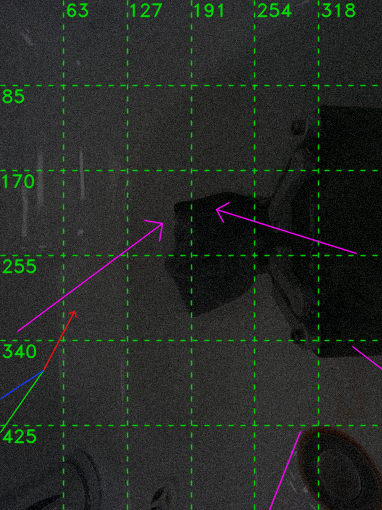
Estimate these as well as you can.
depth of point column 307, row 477 The camera is 24.6 centimetres from point column 307, row 477.
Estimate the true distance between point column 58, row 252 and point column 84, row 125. Estimated: 10.4 centimetres.
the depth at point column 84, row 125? It's about 24.3 centimetres away.
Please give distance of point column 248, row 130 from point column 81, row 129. roughly 14.4 centimetres
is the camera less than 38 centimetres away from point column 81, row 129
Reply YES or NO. YES
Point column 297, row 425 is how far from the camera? Roughly 24.7 centimetres from the viewpoint.
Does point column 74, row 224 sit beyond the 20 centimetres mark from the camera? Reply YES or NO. YES
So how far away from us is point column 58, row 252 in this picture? It's roughly 25.2 centimetres from the lens.
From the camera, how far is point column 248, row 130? Estimated at 17.1 centimetres.
